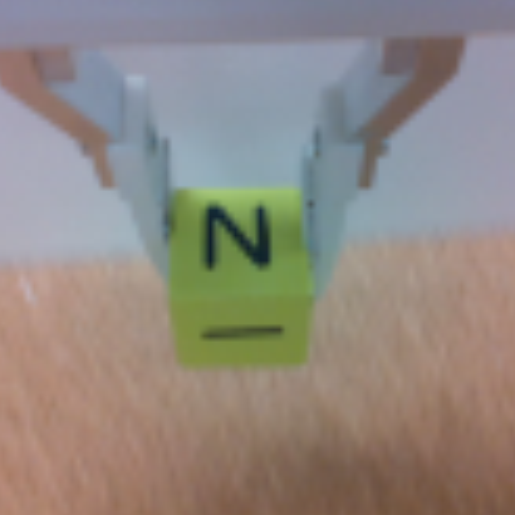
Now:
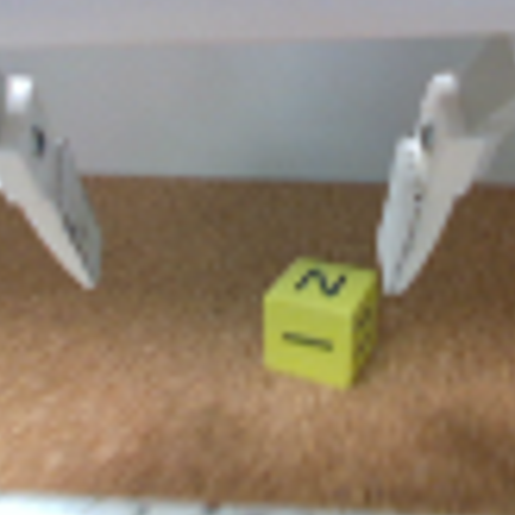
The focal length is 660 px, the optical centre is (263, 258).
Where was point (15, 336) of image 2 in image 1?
out of view
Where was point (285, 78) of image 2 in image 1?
out of view
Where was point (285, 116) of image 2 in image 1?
out of view
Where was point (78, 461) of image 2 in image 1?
out of view
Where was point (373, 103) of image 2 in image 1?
out of view
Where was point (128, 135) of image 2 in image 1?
out of view
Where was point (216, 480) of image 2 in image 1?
out of view
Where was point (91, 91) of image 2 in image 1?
out of view
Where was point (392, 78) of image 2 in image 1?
out of view
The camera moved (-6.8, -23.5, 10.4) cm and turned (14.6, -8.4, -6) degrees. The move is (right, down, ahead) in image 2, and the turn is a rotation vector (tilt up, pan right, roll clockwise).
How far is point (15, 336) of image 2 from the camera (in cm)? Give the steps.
Match in image 1: out of view, so can't triangulate
Depth ≈ 28.3 cm
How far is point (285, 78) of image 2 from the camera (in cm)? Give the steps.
Match in image 1: out of view, so can't triangulate
Depth ≈ 44.6 cm
